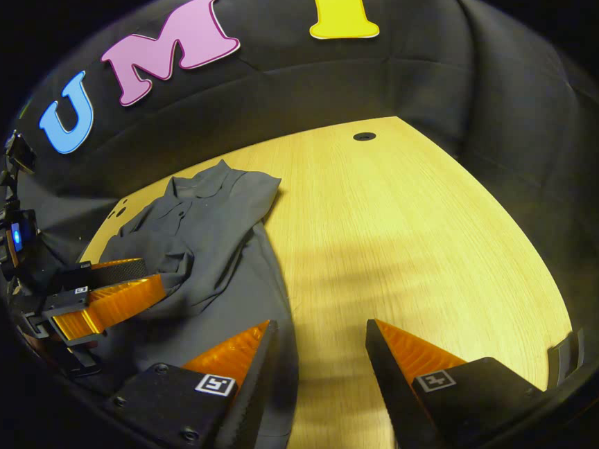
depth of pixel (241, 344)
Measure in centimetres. Approximately 10.6 cm.
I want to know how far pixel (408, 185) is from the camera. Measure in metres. Close to 0.312 m.
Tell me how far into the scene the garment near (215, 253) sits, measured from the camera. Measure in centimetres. Looks like 27.8 cm.
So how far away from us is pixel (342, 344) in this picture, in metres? The depth is 0.176 m.
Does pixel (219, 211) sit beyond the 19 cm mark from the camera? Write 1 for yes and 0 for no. 1
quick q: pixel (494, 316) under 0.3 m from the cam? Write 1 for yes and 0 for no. 1
